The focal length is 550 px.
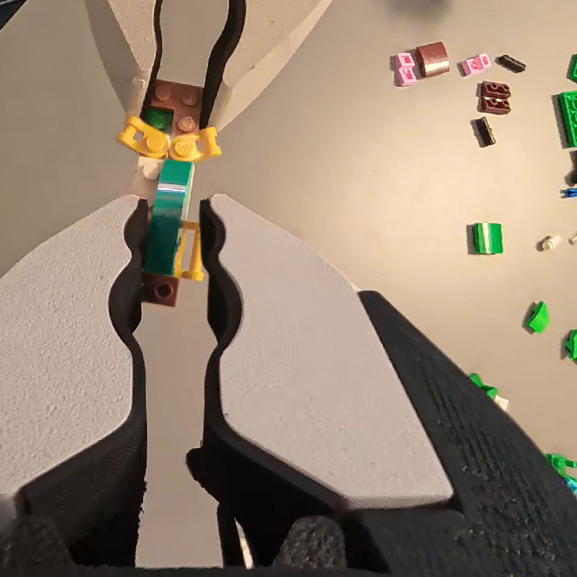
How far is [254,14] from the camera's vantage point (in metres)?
0.132

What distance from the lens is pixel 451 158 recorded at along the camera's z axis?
12.31 inches

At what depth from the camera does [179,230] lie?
0.452 ft

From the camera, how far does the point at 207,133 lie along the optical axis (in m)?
0.148

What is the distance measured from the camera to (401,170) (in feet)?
0.981

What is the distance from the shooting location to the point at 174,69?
24.5 cm

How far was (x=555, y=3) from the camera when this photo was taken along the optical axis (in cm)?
34.8

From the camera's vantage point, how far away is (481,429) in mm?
79
